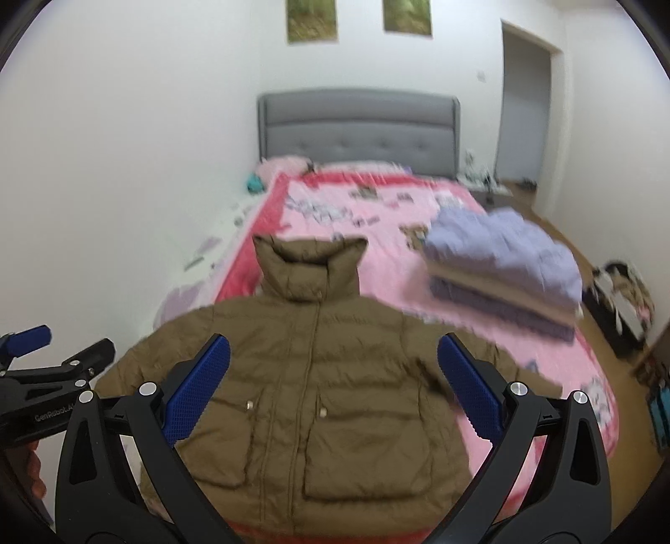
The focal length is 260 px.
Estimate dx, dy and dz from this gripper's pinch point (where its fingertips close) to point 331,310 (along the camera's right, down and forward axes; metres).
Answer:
(-0.007, 0.076, 0.512)

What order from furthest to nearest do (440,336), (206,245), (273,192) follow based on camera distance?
(273,192)
(206,245)
(440,336)

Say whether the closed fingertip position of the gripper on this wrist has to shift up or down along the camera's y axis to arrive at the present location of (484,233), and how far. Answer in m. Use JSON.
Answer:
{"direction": "up", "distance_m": 0.125}

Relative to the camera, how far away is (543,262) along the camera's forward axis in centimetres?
52.5

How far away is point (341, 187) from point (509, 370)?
1.325m

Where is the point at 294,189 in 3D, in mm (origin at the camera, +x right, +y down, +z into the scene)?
(-227, -446, 1460)

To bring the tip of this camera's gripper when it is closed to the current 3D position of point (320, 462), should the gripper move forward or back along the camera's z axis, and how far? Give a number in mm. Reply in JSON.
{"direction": "forward", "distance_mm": 191}

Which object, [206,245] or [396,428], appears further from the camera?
[206,245]

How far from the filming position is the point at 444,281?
2.353 feet

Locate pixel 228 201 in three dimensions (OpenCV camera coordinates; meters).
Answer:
(-0.613, -0.373, 1.390)

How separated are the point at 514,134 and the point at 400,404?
3.686 meters

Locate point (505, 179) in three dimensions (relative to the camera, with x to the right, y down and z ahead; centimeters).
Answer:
(241.9, -120.9, 287.3)

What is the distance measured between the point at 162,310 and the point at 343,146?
1.617 meters

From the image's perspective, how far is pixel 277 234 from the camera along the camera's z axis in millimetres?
1052

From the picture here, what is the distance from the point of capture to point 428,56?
4.763ft

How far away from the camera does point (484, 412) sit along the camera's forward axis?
0.215 feet

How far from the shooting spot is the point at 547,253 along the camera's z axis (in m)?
0.538

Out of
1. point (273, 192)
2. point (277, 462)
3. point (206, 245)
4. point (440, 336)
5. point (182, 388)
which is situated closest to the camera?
point (182, 388)

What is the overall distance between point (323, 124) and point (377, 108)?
0.430 meters

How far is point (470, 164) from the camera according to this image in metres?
1.952

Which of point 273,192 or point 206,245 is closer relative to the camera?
point 206,245

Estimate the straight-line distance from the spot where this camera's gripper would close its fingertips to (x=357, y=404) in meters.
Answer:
0.366

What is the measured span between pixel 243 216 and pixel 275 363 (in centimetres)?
100.6

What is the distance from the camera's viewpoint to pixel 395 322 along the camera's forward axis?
602 mm

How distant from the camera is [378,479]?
11.00 inches

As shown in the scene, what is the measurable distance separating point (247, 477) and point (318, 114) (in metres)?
2.057

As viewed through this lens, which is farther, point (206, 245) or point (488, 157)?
point (488, 157)
